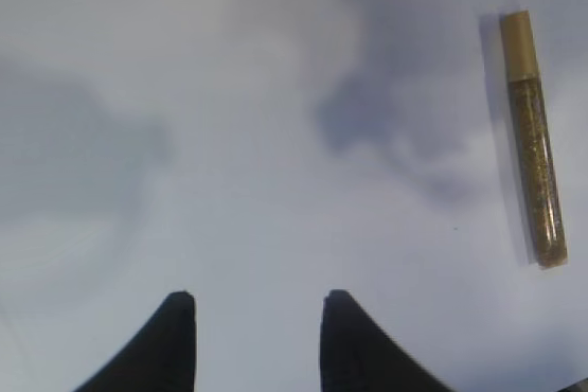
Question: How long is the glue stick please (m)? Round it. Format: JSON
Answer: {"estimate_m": 0.13}

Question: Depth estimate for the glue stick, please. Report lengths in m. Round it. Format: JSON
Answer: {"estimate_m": 0.26}

